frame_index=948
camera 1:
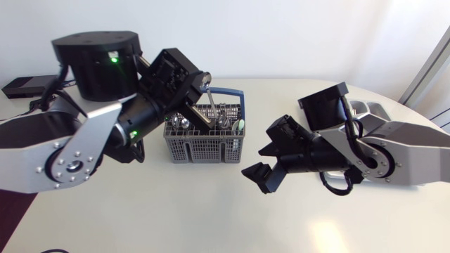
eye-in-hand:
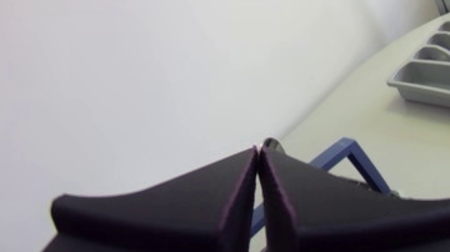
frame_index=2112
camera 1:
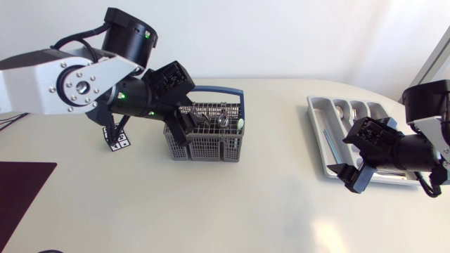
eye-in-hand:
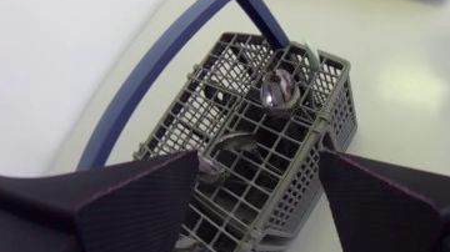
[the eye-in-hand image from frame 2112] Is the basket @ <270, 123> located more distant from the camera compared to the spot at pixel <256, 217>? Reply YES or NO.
YES.

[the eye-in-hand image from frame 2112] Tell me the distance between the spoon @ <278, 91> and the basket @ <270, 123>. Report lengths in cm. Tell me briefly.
I get 3.1 centimetres.

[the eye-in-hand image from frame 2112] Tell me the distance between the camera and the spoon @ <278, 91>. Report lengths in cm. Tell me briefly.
Estimated at 20.0 centimetres.

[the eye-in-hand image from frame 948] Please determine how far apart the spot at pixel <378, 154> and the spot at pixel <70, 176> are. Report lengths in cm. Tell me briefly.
Somewhere around 67.4 centimetres.

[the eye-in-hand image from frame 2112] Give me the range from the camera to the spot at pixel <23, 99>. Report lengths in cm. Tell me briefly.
Maybe 49.8 centimetres.

